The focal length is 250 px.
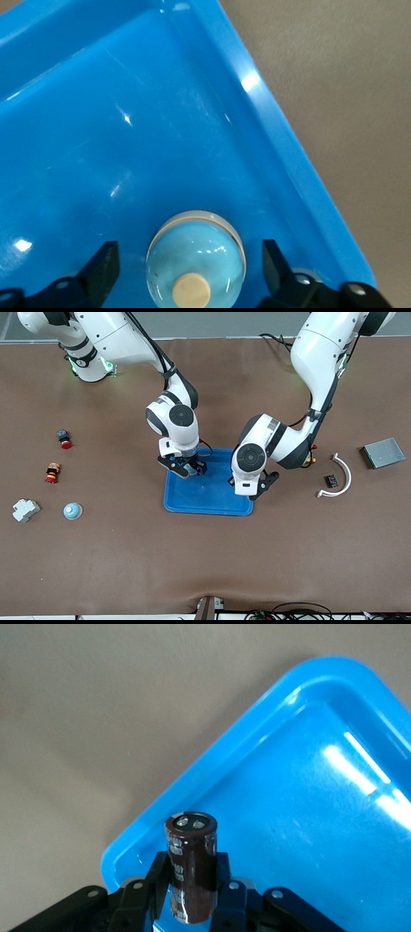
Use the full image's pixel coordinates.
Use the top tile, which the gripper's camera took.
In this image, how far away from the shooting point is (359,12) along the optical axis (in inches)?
6.58

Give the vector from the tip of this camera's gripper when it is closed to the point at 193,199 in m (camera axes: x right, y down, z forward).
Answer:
(0.001, -0.029, 0.006)

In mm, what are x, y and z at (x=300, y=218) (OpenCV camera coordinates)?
(57, 39, 151)

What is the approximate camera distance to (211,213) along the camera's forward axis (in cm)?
16.5

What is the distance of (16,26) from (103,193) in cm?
11.0

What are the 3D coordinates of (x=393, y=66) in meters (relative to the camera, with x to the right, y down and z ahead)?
(0.127, -0.060, 0.167)

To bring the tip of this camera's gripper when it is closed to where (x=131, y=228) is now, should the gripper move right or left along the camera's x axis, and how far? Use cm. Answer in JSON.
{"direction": "left", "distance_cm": 4.2}

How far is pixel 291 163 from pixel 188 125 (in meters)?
0.07

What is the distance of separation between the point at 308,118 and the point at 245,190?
0.216ft

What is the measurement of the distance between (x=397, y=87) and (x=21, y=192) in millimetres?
269

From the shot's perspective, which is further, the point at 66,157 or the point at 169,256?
the point at 66,157

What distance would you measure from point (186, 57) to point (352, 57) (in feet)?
0.37

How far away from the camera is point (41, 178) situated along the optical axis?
0.17 metres

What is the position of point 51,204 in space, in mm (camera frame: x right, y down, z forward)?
(-108, 35, 172)

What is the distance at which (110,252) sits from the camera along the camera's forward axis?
0.450ft

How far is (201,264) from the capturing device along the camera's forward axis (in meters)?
0.13

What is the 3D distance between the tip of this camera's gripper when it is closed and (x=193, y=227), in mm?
26

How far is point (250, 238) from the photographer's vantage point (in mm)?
169

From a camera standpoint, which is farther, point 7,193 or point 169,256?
point 7,193

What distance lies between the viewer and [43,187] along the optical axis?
0.17 meters

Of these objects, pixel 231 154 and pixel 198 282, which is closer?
pixel 198 282

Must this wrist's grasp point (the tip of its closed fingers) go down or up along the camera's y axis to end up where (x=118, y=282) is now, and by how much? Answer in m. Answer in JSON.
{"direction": "down", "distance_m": 0.030}

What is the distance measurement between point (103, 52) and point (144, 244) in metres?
0.13

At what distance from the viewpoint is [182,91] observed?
0.17m

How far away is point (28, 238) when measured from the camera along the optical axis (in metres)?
0.17
